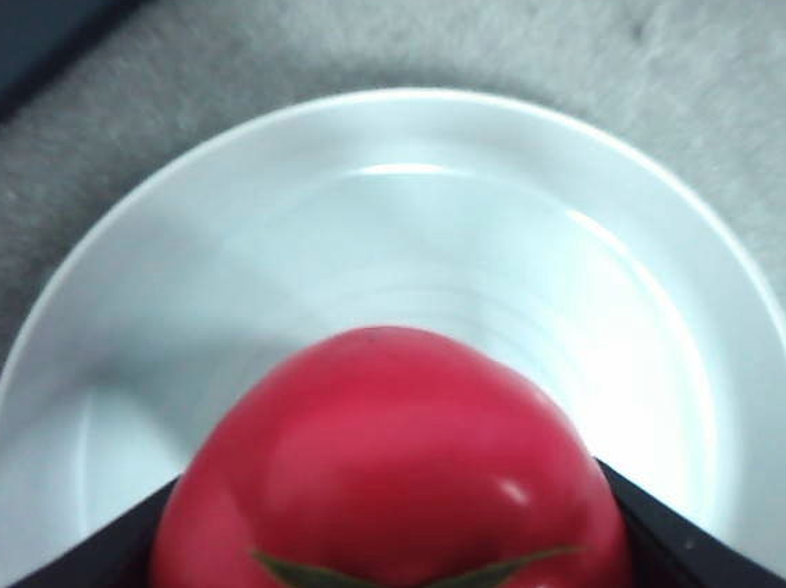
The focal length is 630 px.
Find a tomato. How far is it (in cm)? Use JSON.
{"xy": [391, 459], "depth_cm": 7.5}
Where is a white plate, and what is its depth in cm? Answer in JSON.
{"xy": [493, 223], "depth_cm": 15.0}
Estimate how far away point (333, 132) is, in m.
0.136
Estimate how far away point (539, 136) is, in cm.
13.8
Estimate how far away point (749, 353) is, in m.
0.150
